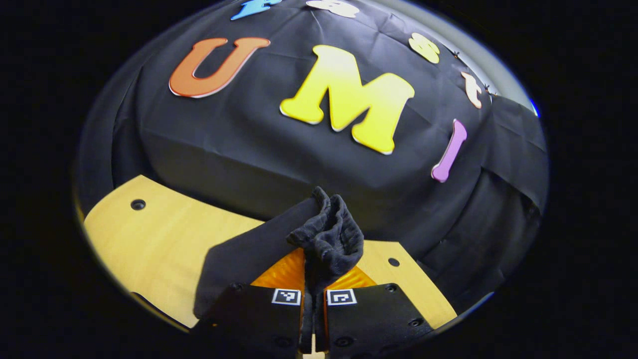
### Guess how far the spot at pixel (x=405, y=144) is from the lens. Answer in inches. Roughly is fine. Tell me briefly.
Looks like 16in.

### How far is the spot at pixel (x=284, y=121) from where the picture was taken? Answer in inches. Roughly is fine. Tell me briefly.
Estimated at 14in.

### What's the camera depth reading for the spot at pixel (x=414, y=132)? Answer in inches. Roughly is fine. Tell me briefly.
Roughly 16in.

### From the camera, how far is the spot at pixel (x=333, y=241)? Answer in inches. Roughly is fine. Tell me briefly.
Looks like 4in.

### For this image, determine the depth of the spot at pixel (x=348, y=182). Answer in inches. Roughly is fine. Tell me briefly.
17in, roughly.

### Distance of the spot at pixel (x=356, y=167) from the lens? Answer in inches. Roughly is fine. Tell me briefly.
16in, roughly.

